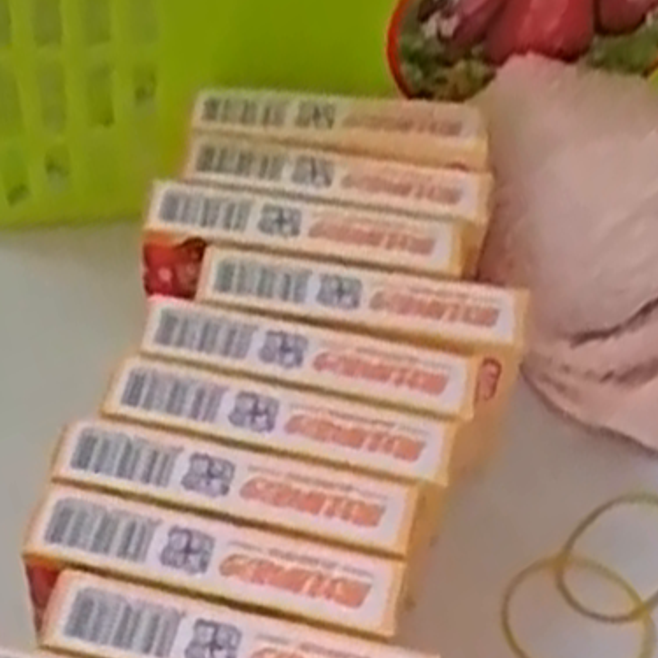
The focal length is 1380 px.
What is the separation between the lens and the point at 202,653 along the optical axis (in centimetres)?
30.6

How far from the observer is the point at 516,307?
1.263 ft

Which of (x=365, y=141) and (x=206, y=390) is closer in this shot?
(x=206, y=390)

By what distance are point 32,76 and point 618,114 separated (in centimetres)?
17.5

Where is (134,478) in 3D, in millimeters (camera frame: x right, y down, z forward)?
(-47, 36, 332)

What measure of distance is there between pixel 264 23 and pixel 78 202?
0.293 feet

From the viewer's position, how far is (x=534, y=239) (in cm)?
42.8

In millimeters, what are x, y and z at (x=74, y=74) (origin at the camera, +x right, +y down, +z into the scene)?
(-74, -73, 411)

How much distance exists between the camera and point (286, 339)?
364mm

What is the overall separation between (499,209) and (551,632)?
12.7cm

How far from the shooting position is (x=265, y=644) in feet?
1.010

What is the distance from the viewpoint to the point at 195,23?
41.8cm

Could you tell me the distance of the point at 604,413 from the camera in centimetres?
43.8

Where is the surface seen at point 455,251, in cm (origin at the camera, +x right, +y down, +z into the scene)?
(3.5, -2.1, 39.4)

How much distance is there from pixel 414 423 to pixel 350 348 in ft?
0.093

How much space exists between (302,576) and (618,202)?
165mm

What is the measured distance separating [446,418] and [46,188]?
7.23 inches

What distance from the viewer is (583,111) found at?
0.423 meters

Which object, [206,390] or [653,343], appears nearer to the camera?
[206,390]

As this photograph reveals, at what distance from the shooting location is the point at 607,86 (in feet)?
1.420
